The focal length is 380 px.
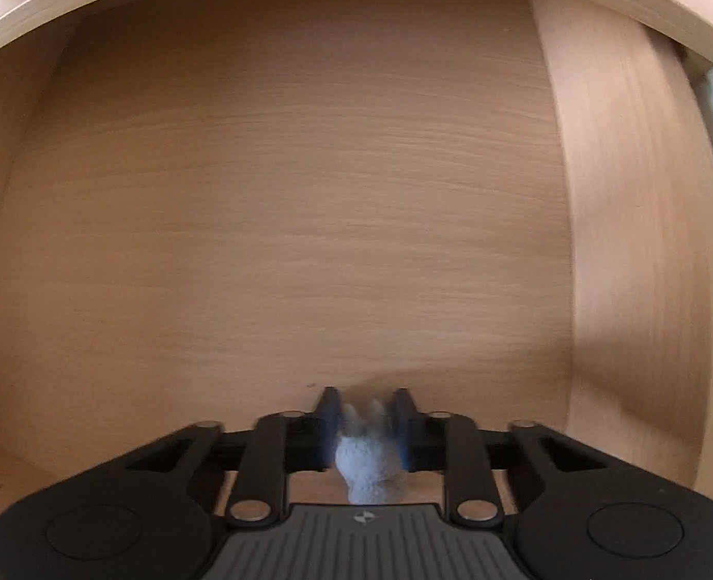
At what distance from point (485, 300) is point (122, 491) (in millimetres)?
130

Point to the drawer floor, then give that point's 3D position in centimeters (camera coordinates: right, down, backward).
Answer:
(281,215), at (-2.8, -2.8, -14.4)

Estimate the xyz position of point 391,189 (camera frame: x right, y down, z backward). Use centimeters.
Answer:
(1.3, -3.8, -14.3)

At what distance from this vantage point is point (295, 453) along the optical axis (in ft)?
0.292

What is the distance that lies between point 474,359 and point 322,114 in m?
0.112

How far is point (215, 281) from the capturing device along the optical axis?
143 mm

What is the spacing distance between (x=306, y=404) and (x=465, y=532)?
0.325ft

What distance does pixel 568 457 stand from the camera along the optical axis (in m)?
0.073

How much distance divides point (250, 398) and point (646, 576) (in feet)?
0.452

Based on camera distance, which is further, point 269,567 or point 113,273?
point 113,273

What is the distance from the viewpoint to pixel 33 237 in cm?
14.6

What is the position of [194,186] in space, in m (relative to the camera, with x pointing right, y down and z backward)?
(-0.066, -0.043, -0.145)

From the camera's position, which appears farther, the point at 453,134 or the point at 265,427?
the point at 453,134

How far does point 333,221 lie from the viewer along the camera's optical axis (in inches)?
5.64

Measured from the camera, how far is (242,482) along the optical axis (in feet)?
0.211

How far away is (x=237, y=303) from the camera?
143 mm

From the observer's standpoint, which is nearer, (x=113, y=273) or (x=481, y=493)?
(x=481, y=493)

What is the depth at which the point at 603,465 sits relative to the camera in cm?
6.5
